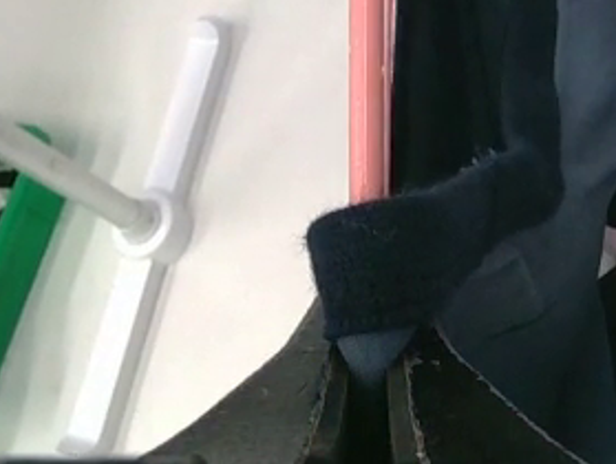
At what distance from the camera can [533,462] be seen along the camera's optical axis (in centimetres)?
7.5

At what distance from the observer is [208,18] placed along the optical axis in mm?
733

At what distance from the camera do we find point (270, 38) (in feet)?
2.40

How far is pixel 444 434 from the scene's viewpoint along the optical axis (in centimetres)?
8.3

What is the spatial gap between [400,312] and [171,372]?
57.0 centimetres

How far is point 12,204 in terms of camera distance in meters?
0.71

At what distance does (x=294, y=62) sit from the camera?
0.71m

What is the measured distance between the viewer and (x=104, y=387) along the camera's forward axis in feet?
2.16

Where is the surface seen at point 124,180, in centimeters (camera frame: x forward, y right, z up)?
(74.6, -15.3, 4.5)

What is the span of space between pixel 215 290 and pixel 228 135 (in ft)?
0.43

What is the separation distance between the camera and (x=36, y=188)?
28.46 inches

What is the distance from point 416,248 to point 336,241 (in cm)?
1.0

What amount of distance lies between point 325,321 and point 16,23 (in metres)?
0.85

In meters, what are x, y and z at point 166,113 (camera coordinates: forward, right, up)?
(0.726, -0.115, 0.098)

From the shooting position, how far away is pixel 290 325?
631 millimetres

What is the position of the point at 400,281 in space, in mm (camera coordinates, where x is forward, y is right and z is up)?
(107, 12, -6)

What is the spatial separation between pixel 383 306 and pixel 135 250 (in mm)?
587

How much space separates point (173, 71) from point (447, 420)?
709mm
